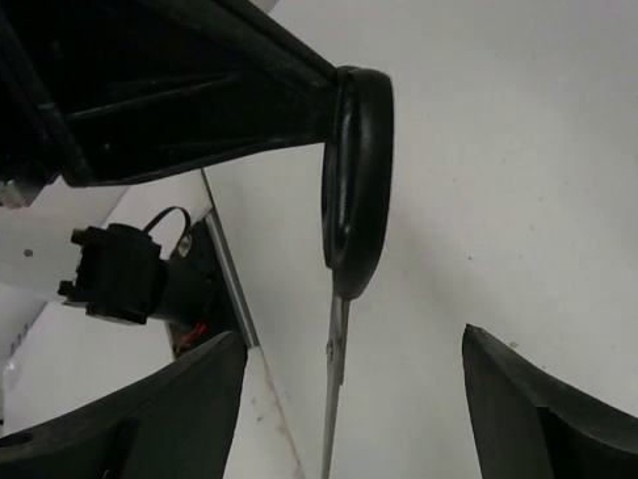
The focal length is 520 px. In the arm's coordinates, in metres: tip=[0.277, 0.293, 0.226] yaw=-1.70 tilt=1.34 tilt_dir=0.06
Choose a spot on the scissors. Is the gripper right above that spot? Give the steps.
Scissors: pixel (359, 152)
Spot straight below the gripper: (582, 411)
Offset right in the image ≈ 0.031 m, after correcting for the viewing angle (in raw pixels, the point is left of the landing spot)
Offset up in the image ≈ 0.031 m
Image right, in the arm's axes = (cos(yaw), sin(yaw)) = (cos(-1.70), sin(-1.70)) = (-0.129, -0.992)
Image up, in the arm's axes = (-sin(yaw), cos(yaw)) = (0.992, -0.129)
Move = offset right × image right + offset up × image up = 0.031 × (-0.129, -0.992) + 0.031 × (0.992, -0.129) = (0.027, -0.035) m
Target = tip + move = (0.277, 0.293) + (0.027, -0.035) = (0.304, 0.258) m
Distance to move = √(0.027² + (-0.035)²) = 0.044 m
Lined up (within 0.02 m)? 0.044 ≥ 0.02, so no
